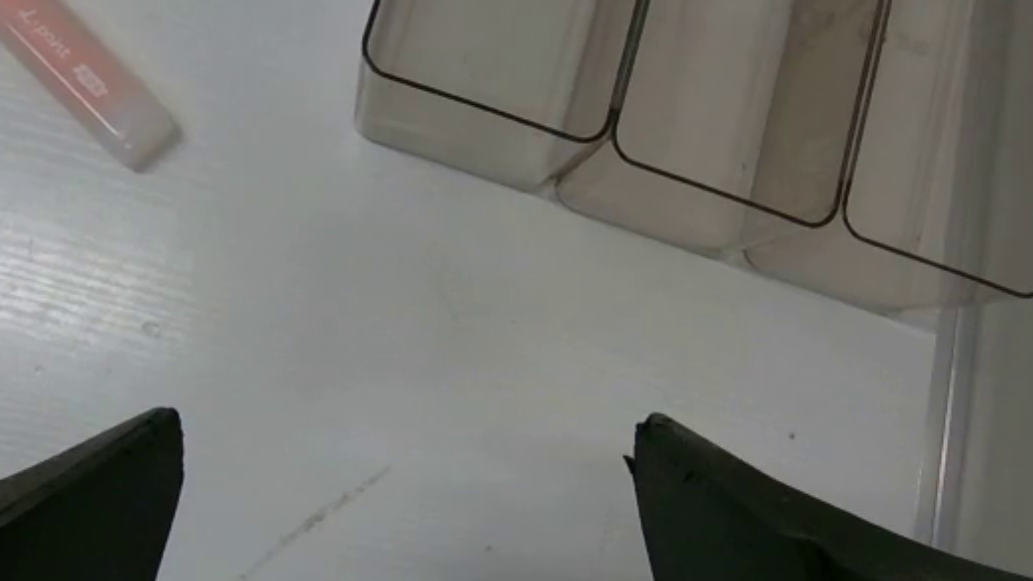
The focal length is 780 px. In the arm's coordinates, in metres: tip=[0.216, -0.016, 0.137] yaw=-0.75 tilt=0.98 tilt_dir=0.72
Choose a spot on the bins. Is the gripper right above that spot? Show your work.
Bins: at (470, 126)
Spot straight below the gripper: (367, 419)
Offset right in the image ≈ 0.029 m
Offset up in the image ≈ 0.091 m
Image right, in the arm's axes = (cos(yaw), sin(yaw)) = (cos(-0.75), sin(-0.75)) = (0.732, -0.682)
Image up, in the arm's axes = (-sin(yaw), cos(yaw)) = (0.682, 0.732)
Move = offset right × image right + offset up × image up = 0.029 × (0.732, -0.682) + 0.091 × (0.682, 0.732) = (0.083, 0.047) m
Goal = tip + move = (0.216, -0.016) + (0.083, 0.047) = (0.299, 0.031) m
Length of the move = √(0.083² + 0.047²) = 0.095 m
Lined up (within 0.02 m)? 0.095 ≥ 0.02, so no
